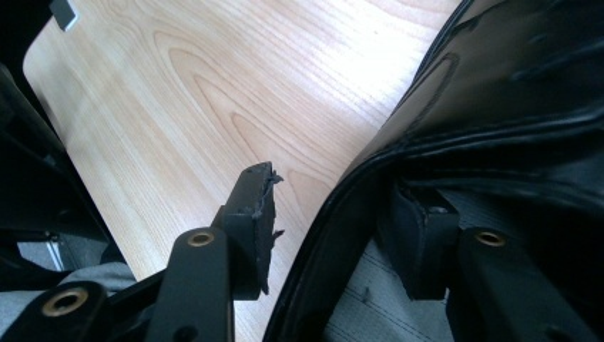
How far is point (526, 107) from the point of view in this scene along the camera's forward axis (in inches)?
2.19

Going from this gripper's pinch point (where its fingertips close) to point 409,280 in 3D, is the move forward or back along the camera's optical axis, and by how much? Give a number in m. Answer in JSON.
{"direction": "back", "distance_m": 0.032}

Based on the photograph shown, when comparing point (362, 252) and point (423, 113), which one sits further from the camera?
point (362, 252)

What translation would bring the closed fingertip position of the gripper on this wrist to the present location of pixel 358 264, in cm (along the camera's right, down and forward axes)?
(2.0, 4.1, 4.5)

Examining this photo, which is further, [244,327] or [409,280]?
[244,327]

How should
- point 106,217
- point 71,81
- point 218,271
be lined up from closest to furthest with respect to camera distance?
point 218,271 < point 106,217 < point 71,81

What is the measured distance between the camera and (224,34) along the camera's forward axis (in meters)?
0.226

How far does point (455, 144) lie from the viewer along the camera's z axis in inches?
2.36

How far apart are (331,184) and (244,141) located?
65mm

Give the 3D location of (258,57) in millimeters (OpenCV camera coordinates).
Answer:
(-29, -76, 210)

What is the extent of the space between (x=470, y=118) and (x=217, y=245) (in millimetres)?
59

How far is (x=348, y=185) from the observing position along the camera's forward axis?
0.072 meters

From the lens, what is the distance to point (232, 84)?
0.698ft

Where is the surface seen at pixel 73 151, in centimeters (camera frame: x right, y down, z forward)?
(-19.4, -1.6, 26.2)

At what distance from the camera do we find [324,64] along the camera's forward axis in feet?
0.622

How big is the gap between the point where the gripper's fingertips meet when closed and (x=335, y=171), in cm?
6.1

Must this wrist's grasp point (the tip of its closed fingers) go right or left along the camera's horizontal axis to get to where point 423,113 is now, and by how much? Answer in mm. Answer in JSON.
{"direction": "right", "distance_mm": 19}

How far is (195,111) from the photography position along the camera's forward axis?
0.722 ft

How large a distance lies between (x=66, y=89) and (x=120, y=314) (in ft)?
1.003

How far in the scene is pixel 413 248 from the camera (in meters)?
0.077

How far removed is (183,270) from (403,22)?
17.6 centimetres

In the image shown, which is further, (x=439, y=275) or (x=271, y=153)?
(x=271, y=153)

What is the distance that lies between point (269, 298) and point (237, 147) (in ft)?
0.308

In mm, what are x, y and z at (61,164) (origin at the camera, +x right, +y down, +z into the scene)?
(-205, -5, 264)

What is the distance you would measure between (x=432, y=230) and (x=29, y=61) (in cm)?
41.9

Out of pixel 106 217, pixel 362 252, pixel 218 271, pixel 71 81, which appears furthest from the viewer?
pixel 71 81

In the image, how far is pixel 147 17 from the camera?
262 mm
